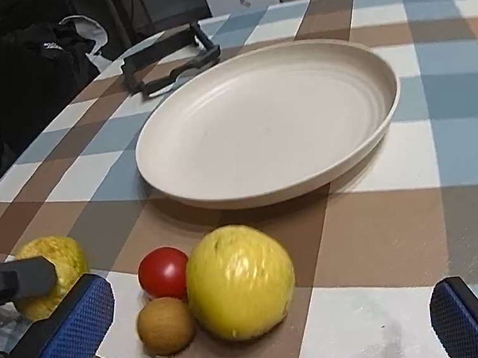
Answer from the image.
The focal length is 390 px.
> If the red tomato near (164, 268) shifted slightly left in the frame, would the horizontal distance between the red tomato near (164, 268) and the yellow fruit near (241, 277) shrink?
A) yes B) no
B
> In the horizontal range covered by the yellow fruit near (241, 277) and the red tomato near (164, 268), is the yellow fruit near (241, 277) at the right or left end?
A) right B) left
A
